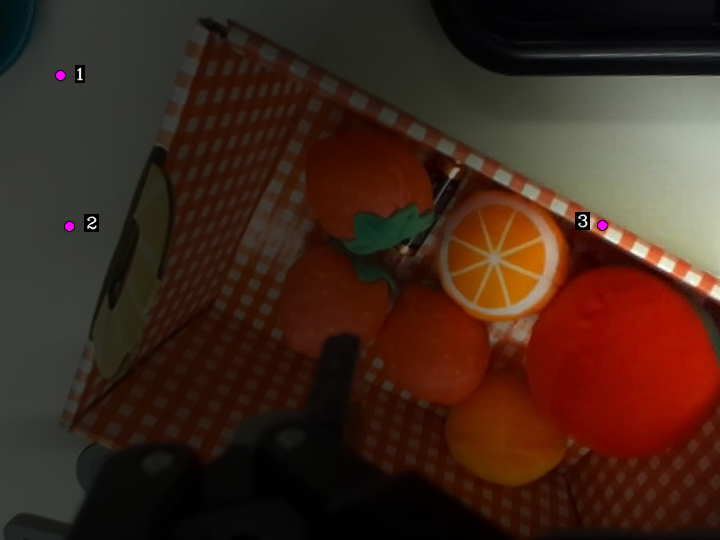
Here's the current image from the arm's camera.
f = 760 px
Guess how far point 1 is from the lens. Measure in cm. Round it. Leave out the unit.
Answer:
36
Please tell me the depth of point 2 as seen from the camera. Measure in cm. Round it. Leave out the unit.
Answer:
40
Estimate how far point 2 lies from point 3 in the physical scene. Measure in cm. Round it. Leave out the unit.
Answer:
27
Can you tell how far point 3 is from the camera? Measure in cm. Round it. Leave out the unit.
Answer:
25
